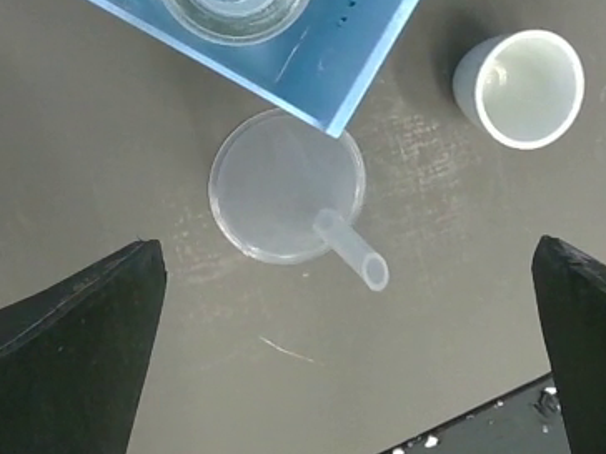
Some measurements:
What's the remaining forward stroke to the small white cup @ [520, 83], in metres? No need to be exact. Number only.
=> 0.12
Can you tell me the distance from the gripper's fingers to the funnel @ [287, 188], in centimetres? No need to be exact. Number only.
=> 12
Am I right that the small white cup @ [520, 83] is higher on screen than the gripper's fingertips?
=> yes
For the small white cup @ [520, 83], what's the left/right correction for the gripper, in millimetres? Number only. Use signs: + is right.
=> 73
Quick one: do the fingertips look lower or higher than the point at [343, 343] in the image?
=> higher
